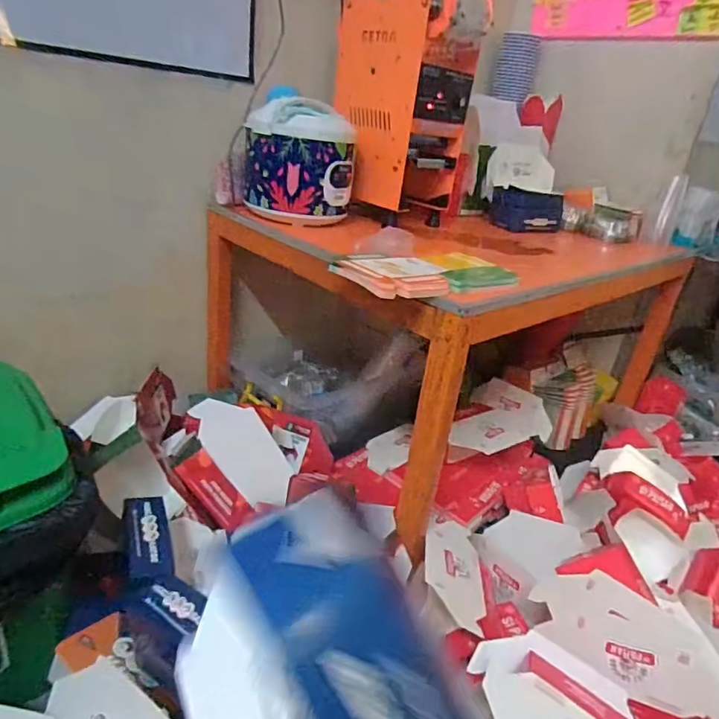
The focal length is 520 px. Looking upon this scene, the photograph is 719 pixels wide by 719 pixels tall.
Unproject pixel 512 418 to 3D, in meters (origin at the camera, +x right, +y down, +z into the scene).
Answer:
(0.395, 0.153, 1.345)

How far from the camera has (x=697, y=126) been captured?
1506 millimetres

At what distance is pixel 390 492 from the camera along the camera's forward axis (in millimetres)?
1247

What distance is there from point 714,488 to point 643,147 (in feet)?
3.492

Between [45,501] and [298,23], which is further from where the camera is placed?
[298,23]

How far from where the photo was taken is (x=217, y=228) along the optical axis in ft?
4.336

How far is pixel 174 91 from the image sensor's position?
4.047 ft

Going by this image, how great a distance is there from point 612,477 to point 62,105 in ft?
5.061

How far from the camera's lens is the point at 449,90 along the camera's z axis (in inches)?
47.19

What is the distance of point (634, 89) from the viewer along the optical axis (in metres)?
1.576

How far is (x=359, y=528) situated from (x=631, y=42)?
1.589 metres

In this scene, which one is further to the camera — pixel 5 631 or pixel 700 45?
pixel 700 45

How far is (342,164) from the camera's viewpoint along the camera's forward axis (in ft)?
3.813

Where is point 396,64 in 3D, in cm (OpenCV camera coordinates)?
(8.2, -65.4, 115.3)

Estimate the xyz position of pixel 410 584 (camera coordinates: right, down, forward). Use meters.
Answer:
(0.098, 0.432, 0.998)

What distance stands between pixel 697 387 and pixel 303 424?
1.639 m

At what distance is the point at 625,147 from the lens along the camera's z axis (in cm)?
163.7

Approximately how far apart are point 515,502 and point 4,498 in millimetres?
1034

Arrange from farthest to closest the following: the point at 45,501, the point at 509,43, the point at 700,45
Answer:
the point at 509,43 > the point at 700,45 > the point at 45,501

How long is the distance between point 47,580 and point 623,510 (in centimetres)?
122.6

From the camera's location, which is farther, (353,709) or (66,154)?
(66,154)

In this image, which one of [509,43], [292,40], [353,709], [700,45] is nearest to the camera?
[353,709]

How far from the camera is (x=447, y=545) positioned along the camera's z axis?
1.034 m
